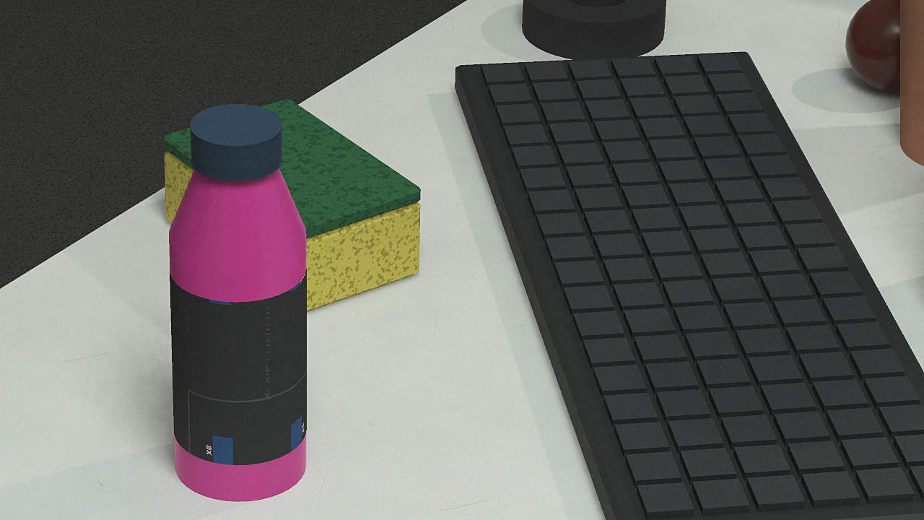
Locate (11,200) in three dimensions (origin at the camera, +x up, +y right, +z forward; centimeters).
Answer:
(5.7, -43.2, 288.6)

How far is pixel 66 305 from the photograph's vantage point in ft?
3.739

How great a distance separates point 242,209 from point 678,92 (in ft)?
1.111

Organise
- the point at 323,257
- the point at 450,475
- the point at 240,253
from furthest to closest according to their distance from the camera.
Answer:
the point at 323,257 > the point at 450,475 > the point at 240,253

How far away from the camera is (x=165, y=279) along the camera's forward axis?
115.8cm

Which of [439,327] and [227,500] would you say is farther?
[439,327]

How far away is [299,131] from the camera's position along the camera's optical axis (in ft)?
3.886

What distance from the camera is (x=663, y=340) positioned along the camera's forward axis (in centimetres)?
109.5

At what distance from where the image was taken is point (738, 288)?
1129 millimetres

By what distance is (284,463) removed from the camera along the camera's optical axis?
3.375 ft

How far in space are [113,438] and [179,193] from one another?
0.149m

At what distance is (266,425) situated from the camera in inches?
39.99

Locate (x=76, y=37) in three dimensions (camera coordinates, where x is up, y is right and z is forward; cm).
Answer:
(23.7, -41.1, 320.3)

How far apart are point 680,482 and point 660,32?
1.227 ft

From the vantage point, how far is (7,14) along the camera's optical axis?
3248mm

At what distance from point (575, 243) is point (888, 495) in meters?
0.196

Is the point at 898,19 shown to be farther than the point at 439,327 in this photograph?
Yes
